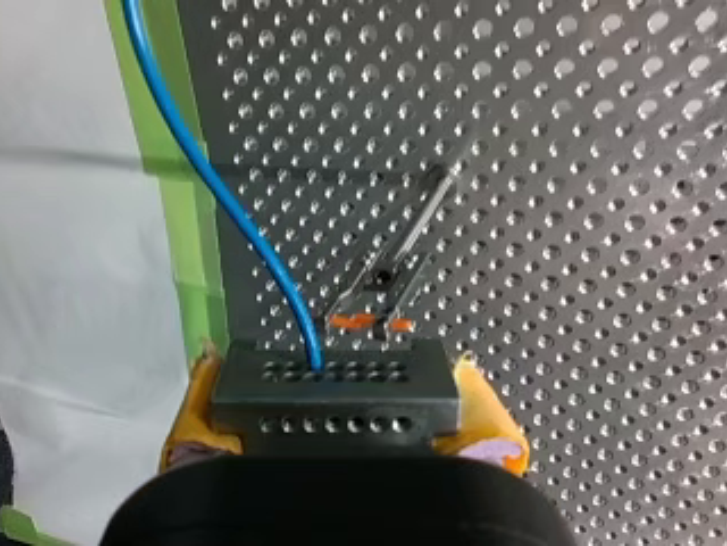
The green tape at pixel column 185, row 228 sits 468 millimeters from the camera.
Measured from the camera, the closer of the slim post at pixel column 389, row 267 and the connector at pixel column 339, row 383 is the connector.
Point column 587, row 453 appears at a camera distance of 450 millimeters.
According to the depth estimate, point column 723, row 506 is 436 millimeters from the camera.
